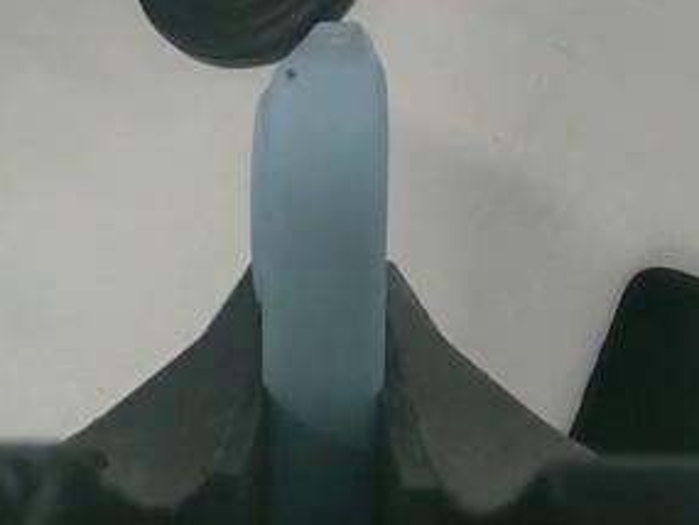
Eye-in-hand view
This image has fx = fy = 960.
Question: For this photo, is the surface at (261, 452) or the surface at (123, 187) closer to the camera?
Answer: Between the surface at (123, 187) and the surface at (261, 452), the nearer to the camera turns out to be the surface at (261, 452).

Question: Hey, which is nearer the camera, the surface at (40, 60) or the surface at (163, 388)?
Answer: The nearer to the camera, of the surface at (40, 60) and the surface at (163, 388), is the surface at (163, 388).

Question: distance camera the surface at (20, 121)
(in millimeters)
Answer: The camera is separated from the surface at (20, 121) by 436 mm.

Question: For this image, determine the depth of the surface at (445, 391). (in millimeters)
Answer: The surface at (445, 391) appears at a camera distance of 93 mm.

Question: Camera distance of the surface at (248, 504), in millimeters?
Answer: The distance from the camera to the surface at (248, 504) is 87 mm.

